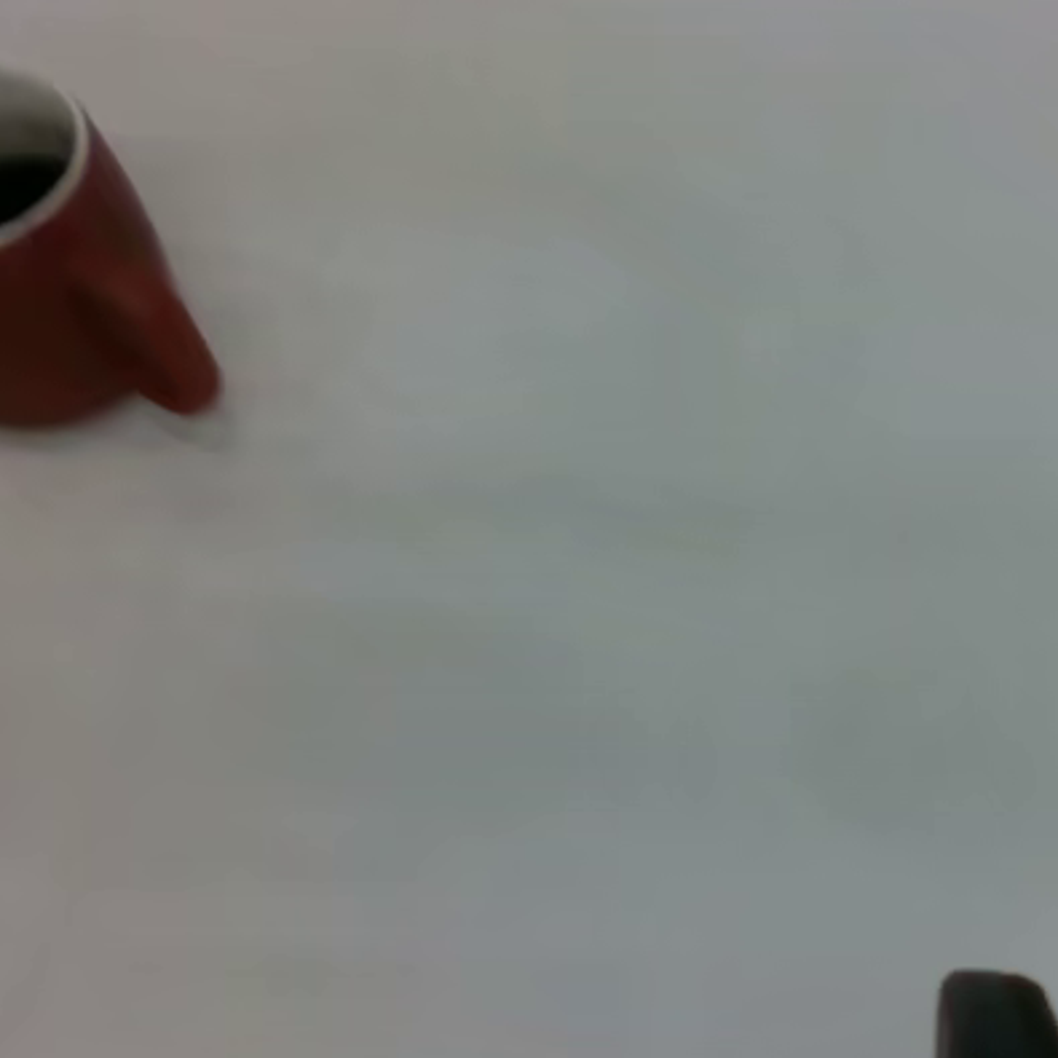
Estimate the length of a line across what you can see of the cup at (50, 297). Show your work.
Physical size ≈ 11.2 cm
Edge pixels: (50, 84), (50, 427)
Apparent size = 427 − 84 = 343 px
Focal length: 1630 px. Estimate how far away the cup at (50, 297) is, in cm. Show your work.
Distance from the camera = focal length × physical size ÷ apparent size = 1630 × 11.2 ÷ 343 = 53.2 cm
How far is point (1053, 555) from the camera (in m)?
0.560
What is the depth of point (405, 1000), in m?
0.483
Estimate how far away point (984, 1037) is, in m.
0.112
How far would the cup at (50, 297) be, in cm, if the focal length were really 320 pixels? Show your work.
Distance from the camera = focal length × physical size ÷ apparent size = 320 × 11.2 ÷ 343 = 10.4 cm
